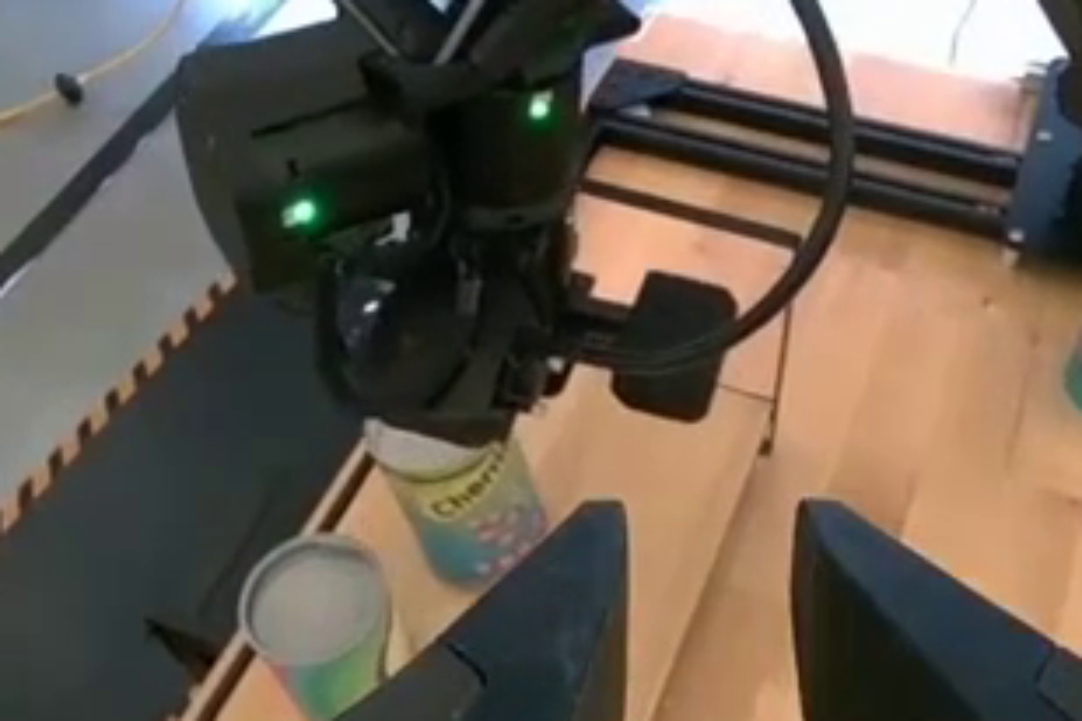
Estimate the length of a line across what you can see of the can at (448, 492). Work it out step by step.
True span ≈ 6.3 cm
Opposite edges: (407, 515), (522, 454)
Apparent span = √((522 - 407)² + (515 - 454)²) = 130 px
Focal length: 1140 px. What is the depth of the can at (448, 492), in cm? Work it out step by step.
Distance = focal length × true span / apparent span = 1140 × 6.3 / 130 = 55.2 cm
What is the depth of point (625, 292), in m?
0.77
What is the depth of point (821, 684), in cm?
9.4
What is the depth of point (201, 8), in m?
2.56
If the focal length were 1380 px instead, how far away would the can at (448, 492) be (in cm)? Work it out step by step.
Distance = focal length × true span / apparent span = 1380 × 6.3 / 130 = 66.9 cm
